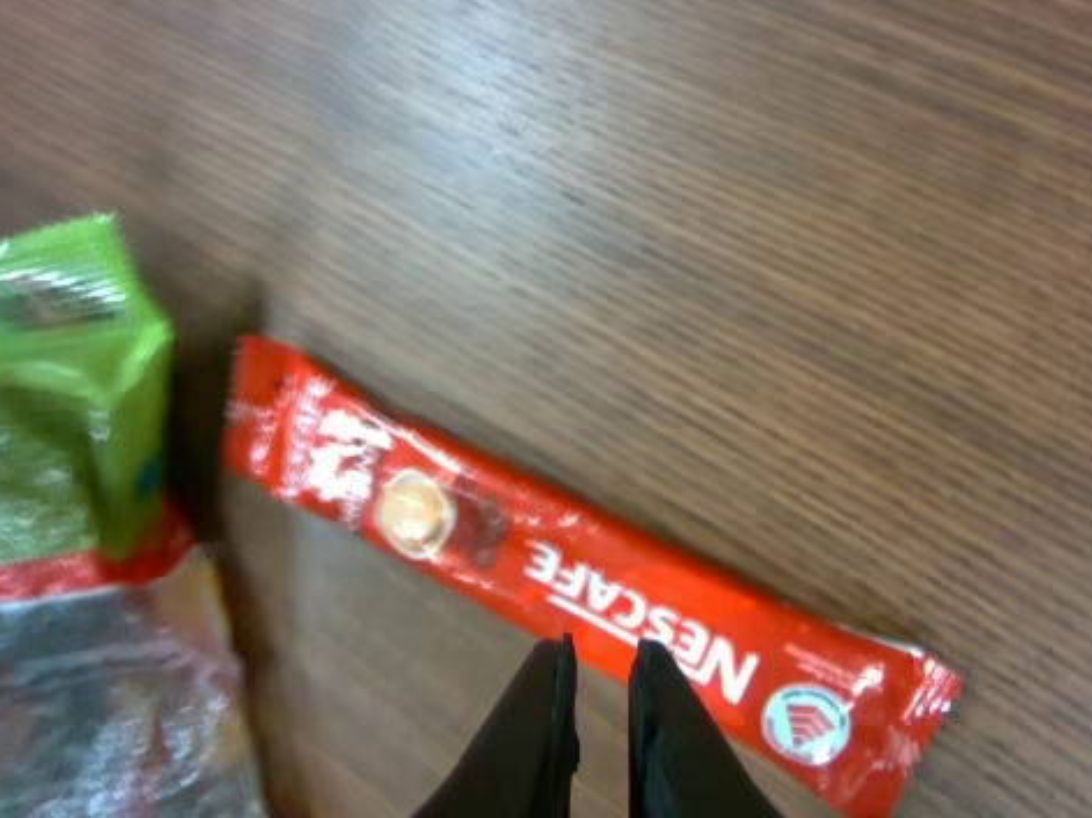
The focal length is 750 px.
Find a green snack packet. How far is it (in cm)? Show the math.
Position in the image: (17, 327)
Edge pixels: (10, 240), (28, 559)
Apparent span = sqrt((28 - 10)^2 + (559 - 240)^2) = 320 px
True span: about 6.6 cm
Depth = focal length * true span / apparent span = 750 * 6.6 / 320 = 15.5 cm
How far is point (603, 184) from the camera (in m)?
0.149
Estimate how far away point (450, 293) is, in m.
0.159
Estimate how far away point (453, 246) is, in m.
0.159
